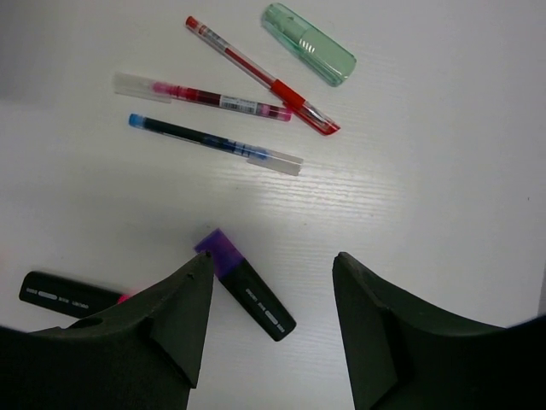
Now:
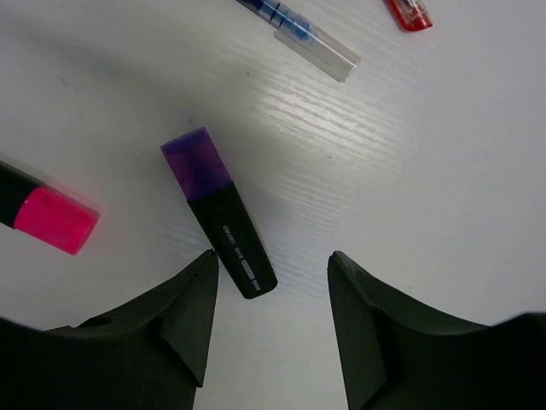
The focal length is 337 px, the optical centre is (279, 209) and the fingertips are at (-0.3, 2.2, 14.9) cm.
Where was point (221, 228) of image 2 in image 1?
[244, 291]
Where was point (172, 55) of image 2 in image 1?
[189, 191]
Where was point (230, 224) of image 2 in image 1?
[251, 287]
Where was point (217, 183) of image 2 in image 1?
[234, 262]
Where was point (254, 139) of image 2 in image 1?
[252, 227]
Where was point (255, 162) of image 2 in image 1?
[257, 242]
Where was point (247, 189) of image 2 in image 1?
[258, 263]
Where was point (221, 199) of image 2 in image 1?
[240, 271]
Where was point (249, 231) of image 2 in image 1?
[266, 290]
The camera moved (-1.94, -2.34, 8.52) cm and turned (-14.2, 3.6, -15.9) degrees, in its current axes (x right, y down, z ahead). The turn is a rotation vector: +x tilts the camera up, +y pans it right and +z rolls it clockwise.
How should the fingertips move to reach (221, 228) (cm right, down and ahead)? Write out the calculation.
In image 1: (244, 291)
Lens distortion: small
Corrected for the turn = (244, 291) rotated by (14.2, -3.6, 15.9) degrees = (214, 192)
Parallax in y = 192 − 228 = -36 px
Pixels from centre = 192 − 209 = -17 px
Depth = (focal length × move down − pixels from centre × move ahead) / parallax = (337 × (-2.34) − (-17) × 8.52) / (-36) = (-788.58 − (-144.84)) / (-36) = -643.74 / (-36) = 17.9 cm
Right of the camera = (x − centre x) × depth / focal length = (221 − 279) × 17.9 / 337 = -3.1 cm
Down from the camera = (y − centre y) × depth / focal length = (228 − 209) × 17.9 / 337 = 1.0 cm
Offset = (right, down, depth) − fingertips = (-3.1, 1.0, 17.9) − (-0.3, 2.2, 14.9) = (-2.8, -1.2, 3.0) cm
Between the fingers? no
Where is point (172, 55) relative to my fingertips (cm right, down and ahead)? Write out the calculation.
In image 1: (189, 191)
Lens distortion: small
Corrected for the turn = (189, 191) rotated by (14.2, -3.6, 15.9) degrees = (182, 75)
Parallax in y = 75 − 55 = 20 px
Pixels from centre = 75 − 209 = -134 px
Depth = (focal length × move down − pixels from centre × move ahead) / parallax = (337 × (-2.34) − (-134) × 8.52) / 20 = (-788.58 − (-1141.68)) / 20 = 353.1 / 20 = 17.7 cm
Right of the camera = (x − centre x) × depth / focal length = (172 − 279) × 17.7 / 337 = -5.6 cm
Down from the camera = (y − centre y) × depth / focal length = (55 − 209) × 17.7 / 337 = -8.1 cm
Offset = (right, down, depth) − fingertips = (-5.6, -8.1, 17.7) − (-0.3, 2.2, 14.9) = (-5.3, -10.3, 2.8) cm
Between the fingers? no
